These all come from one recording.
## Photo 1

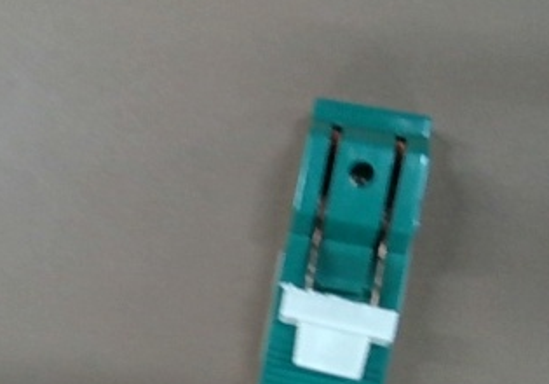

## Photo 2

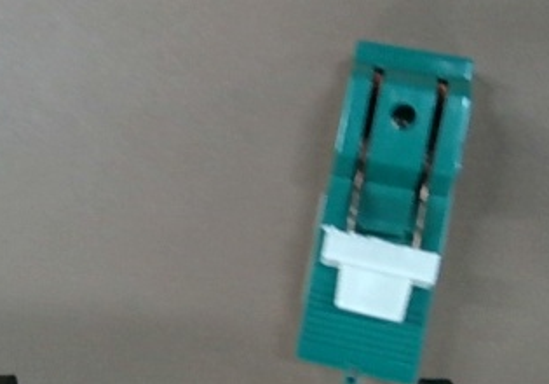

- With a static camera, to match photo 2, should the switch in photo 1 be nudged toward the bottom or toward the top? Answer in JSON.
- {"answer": "toward the top"}
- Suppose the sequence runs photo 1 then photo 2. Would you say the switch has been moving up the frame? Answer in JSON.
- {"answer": "yes"}
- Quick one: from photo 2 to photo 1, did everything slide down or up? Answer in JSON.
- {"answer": "down"}
